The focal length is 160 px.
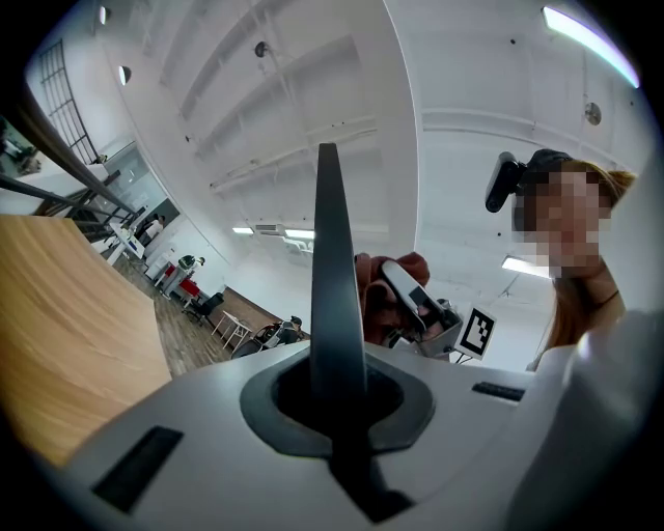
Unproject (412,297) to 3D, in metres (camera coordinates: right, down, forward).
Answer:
(0.110, 0.043, 0.197)

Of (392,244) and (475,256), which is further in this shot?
(475,256)

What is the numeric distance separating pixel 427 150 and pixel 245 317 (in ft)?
18.30

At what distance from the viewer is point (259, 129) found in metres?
2.36

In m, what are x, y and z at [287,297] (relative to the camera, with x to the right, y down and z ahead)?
(-1.206, 0.896, 4.320)

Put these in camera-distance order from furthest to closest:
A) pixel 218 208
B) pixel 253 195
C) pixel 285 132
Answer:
pixel 218 208
pixel 253 195
pixel 285 132

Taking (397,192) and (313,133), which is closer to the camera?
(397,192)

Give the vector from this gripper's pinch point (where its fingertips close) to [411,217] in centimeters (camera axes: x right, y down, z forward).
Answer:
(60.2, -41.9, 98.7)

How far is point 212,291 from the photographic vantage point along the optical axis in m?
5.06

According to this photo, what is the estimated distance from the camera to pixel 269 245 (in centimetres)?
508.1

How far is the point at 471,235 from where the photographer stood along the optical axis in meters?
2.06

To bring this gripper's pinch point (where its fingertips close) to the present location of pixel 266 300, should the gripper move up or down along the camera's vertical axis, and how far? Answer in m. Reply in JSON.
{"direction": "down", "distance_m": 0.984}

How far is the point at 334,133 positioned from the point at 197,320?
5.67m

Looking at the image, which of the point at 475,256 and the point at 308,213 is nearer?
the point at 475,256

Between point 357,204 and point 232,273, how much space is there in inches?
212.08

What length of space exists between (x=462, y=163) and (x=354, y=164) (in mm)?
1541

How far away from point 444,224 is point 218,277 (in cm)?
693.0

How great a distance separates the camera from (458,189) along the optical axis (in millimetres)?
1743

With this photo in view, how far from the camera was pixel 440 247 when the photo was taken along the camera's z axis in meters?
2.53

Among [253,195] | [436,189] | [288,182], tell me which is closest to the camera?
[436,189]

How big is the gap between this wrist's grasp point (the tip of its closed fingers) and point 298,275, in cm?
470.5

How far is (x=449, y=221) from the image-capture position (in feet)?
6.99

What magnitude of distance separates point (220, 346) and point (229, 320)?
3.166 ft

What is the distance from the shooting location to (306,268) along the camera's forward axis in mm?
4796

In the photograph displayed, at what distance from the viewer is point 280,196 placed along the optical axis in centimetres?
346.5

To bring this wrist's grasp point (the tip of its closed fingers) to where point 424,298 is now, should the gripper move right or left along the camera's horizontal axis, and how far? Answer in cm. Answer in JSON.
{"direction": "right", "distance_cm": 12.0}

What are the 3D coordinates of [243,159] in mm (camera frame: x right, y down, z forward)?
(-2102, -2561, 3104)
